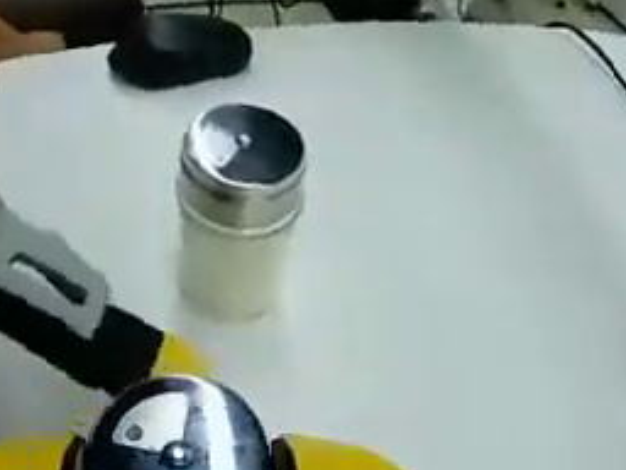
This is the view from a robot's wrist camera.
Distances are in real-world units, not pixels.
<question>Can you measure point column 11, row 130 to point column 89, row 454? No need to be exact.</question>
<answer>25 cm.</answer>
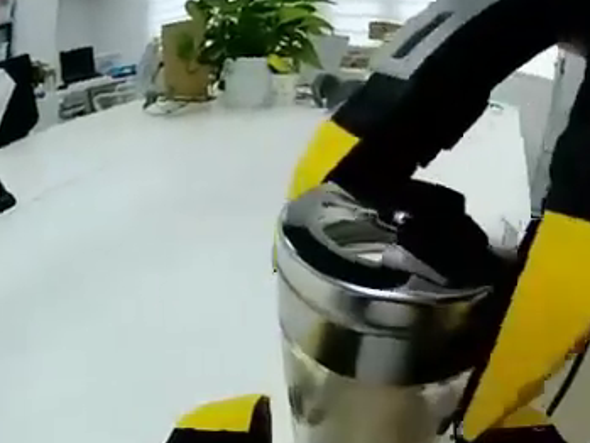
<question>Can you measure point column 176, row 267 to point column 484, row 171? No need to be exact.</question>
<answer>50 cm.</answer>
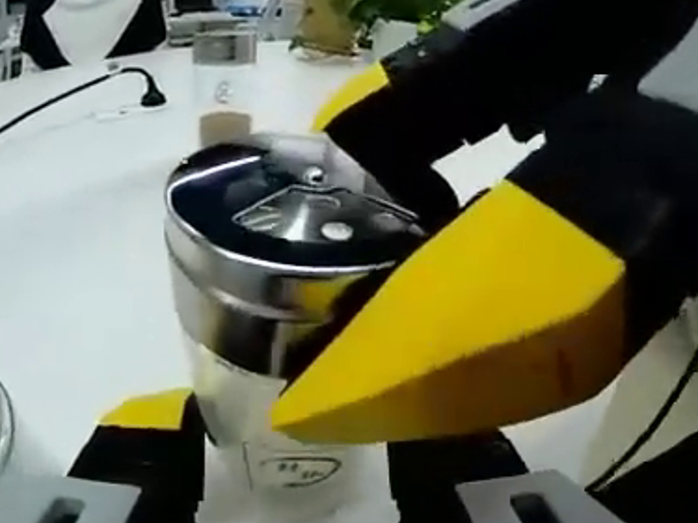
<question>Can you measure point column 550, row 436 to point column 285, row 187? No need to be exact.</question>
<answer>17 cm.</answer>
